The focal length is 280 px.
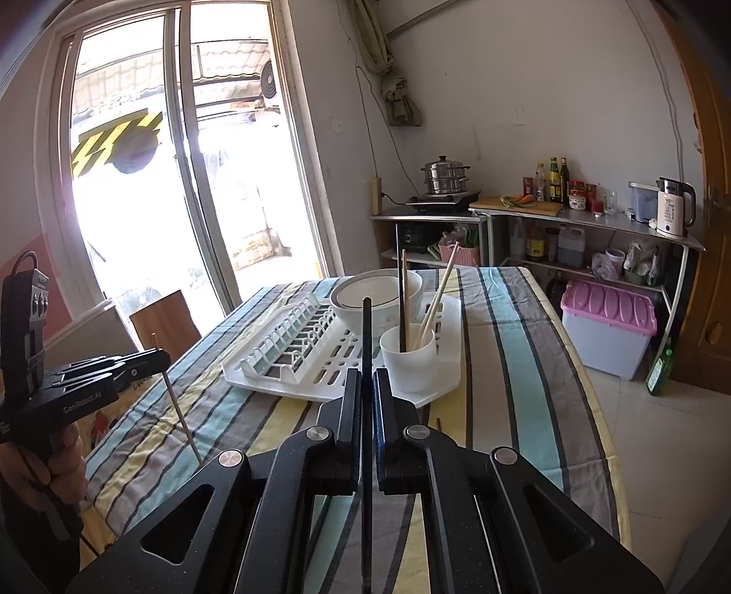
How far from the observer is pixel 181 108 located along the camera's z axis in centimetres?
87.3

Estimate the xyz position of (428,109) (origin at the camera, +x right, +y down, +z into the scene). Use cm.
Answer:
(43.3, -131.5, 150.6)

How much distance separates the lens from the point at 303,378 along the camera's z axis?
1.316 ft

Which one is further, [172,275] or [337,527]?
[172,275]

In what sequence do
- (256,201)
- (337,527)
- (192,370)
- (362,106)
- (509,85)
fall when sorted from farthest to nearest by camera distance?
(256,201) → (362,106) → (509,85) → (192,370) → (337,527)

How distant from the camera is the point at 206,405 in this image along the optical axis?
1.254 feet

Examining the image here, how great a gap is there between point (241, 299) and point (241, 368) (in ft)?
3.27

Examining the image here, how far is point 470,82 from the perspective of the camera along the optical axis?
1225 mm

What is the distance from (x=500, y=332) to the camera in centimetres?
41.9

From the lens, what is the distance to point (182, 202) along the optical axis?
1.07 meters

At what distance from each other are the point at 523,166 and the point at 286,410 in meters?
1.69

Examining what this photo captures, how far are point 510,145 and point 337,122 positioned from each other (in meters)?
1.02

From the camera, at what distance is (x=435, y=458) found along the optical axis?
0.217 feet

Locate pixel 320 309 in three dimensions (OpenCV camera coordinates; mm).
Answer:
(-91, 6, 602)

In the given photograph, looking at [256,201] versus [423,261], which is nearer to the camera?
[423,261]

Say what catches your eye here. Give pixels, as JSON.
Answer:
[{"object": "black chopstick", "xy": [367, 411]}]

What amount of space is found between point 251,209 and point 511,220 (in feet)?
8.05

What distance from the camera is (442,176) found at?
1.39 metres
